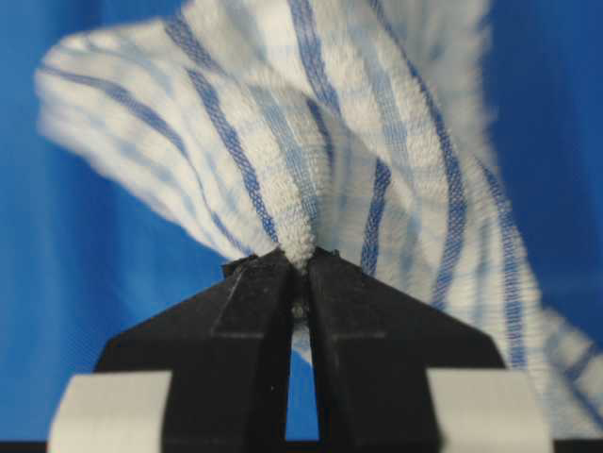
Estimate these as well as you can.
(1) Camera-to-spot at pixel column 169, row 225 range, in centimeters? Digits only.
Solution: 25.8
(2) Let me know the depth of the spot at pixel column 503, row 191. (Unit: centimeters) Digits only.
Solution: 25.3
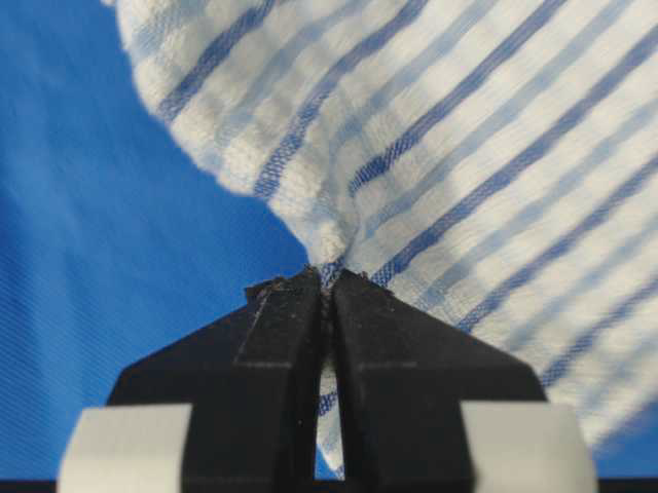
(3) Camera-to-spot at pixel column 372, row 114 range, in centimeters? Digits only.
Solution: 18.2
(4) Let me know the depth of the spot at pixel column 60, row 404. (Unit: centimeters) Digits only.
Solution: 19.4
